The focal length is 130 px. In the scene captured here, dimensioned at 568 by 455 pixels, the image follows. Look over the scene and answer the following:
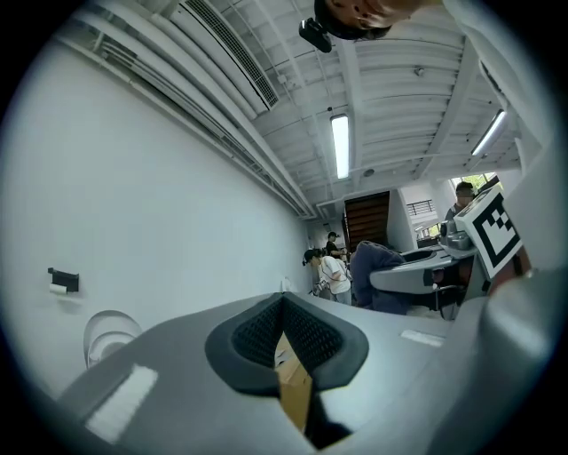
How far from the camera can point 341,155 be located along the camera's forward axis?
1.61 meters

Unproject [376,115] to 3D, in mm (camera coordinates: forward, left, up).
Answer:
(1251, -1220, 1459)

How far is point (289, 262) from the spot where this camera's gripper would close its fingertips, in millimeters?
2595

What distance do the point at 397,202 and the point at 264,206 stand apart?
3.22 meters

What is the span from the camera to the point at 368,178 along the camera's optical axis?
8.886ft

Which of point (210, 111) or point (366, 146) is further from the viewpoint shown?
point (366, 146)

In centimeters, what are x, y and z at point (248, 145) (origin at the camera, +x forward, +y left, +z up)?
(135.5, 40.9, 92.0)

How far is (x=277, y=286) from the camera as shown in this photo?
6.609ft

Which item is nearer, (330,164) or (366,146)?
(366,146)

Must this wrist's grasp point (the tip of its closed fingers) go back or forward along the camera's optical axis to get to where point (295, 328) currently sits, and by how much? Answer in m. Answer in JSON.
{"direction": "back", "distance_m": 0.028}

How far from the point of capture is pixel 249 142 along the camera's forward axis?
1385 mm

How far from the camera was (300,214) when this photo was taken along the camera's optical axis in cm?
367.9

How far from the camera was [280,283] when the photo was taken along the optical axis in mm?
2116

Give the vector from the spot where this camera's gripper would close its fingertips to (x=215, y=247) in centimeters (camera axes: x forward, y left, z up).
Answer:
(103.9, 64.4, -14.1)

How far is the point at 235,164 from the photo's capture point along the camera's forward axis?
1.64 m

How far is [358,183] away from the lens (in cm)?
265.9

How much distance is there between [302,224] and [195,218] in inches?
126.34

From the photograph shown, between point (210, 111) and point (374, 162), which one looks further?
point (374, 162)

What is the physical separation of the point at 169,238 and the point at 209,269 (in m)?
0.43

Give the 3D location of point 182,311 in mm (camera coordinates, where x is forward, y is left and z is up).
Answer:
(725, 727, -608)

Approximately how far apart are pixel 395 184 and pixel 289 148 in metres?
2.53

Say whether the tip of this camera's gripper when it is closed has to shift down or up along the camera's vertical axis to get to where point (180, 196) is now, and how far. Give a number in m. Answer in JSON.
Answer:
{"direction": "up", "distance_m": 0.292}

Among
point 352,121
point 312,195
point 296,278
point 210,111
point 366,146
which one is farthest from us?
point 312,195

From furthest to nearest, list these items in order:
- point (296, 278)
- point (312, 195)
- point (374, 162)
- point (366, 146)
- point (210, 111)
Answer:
point (312, 195)
point (296, 278)
point (374, 162)
point (366, 146)
point (210, 111)

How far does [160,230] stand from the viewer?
726 mm

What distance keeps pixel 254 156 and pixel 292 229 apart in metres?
1.93

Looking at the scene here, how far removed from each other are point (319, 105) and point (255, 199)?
1508 millimetres
